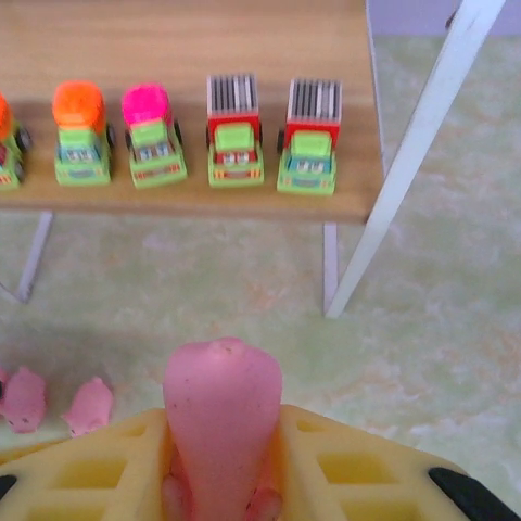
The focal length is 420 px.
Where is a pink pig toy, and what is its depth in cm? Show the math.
Position in the image: (224, 384)
Endpoints: (170, 429), (274, 429)
Size in pixels = 274 − 170 = 104 px
True size ≈ 2.0 cm
Distance from the camera = focal length × true size / size in pixels = 420 × 2.0 / 104 = 8.1 cm
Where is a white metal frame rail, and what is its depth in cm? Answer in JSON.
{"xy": [474, 18], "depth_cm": 12.2}
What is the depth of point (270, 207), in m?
0.227
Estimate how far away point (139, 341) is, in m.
0.367
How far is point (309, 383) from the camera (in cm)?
34.1
